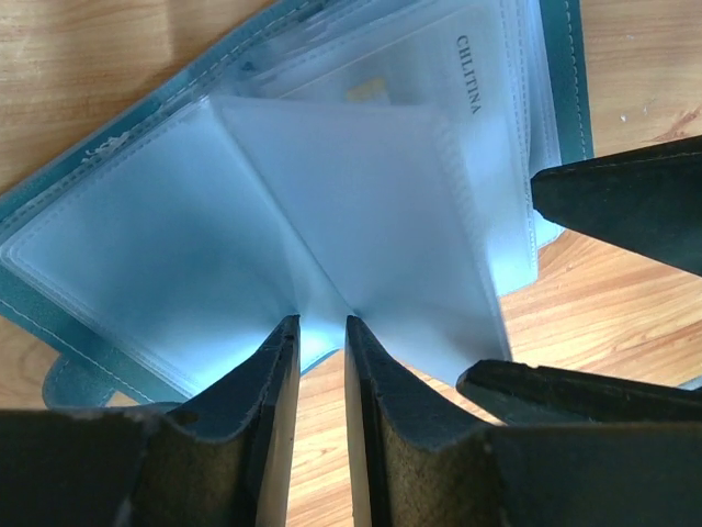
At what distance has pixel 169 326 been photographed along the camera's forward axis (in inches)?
5.15

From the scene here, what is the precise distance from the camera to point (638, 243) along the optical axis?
0.130 metres

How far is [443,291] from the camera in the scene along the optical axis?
11.3 centimetres

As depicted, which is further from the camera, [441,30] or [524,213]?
[524,213]

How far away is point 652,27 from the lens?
0.527 feet

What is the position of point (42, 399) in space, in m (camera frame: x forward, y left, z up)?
(0.128, 0.087, -0.038)

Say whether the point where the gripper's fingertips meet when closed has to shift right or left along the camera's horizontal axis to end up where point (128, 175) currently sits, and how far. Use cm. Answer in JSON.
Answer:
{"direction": "left", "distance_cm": 4.1}

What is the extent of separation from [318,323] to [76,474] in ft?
0.392

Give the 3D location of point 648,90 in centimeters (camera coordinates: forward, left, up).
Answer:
(17.6, -10.7, 6.2)

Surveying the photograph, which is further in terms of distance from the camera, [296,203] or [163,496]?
[296,203]

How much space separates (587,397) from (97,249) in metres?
0.110

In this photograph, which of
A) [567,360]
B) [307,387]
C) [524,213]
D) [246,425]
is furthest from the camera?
[567,360]

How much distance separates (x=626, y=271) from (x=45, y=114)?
0.806 ft

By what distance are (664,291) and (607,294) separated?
2.05 inches

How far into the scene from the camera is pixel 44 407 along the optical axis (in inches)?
5.24

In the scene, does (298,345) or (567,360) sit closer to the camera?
(298,345)

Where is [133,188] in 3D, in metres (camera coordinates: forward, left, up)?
(0.108, 0.051, 0.018)

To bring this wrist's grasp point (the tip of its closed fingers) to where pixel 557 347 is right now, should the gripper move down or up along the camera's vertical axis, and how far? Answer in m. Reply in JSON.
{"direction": "down", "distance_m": 0.024}

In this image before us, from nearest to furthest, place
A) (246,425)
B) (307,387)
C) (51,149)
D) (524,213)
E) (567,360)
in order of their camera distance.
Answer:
(246,425), (51,149), (524,213), (307,387), (567,360)

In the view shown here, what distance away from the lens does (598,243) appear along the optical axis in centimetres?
21.3

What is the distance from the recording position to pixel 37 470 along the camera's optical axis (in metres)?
0.029

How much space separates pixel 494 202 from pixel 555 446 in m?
0.118

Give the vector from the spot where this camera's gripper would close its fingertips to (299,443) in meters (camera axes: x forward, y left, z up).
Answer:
(0.042, 0.011, -0.054)

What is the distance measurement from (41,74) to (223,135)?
0.125 ft

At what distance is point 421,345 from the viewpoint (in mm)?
128

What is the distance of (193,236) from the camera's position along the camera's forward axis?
0.119m

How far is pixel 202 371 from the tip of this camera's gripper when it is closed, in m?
0.040
